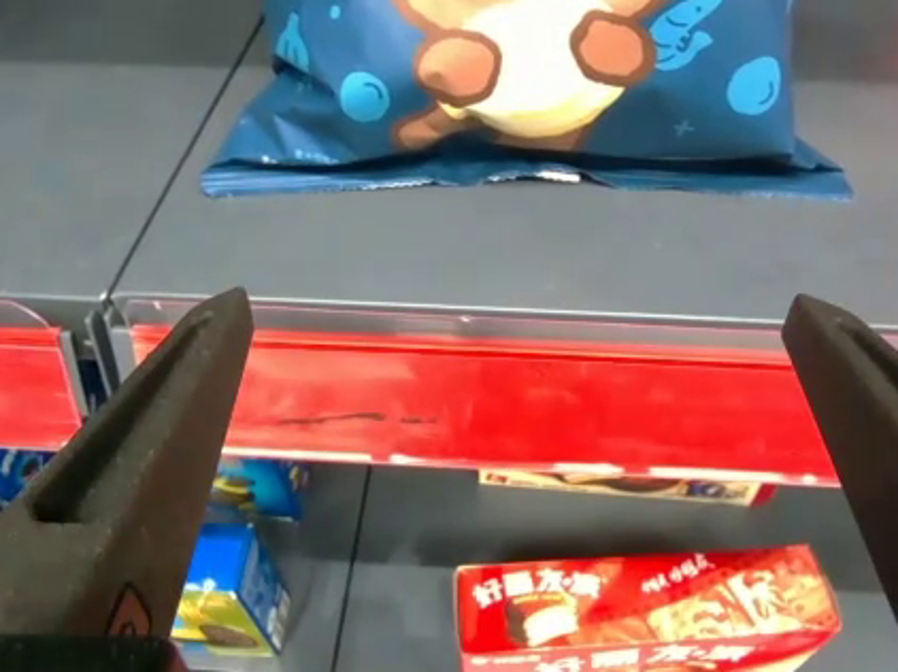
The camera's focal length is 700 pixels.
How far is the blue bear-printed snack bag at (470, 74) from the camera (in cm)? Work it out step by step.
Actual size ≈ 15.5 cm
Edges: (275, 74), (788, 74)
Size in pixels = 788 − 275 = 513 px
Depth = focal length × actual size / size in pixels = 700 × 15.5 / 513 = 21.2 cm
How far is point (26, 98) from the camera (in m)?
0.279
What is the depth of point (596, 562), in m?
0.469
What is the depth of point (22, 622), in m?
0.062
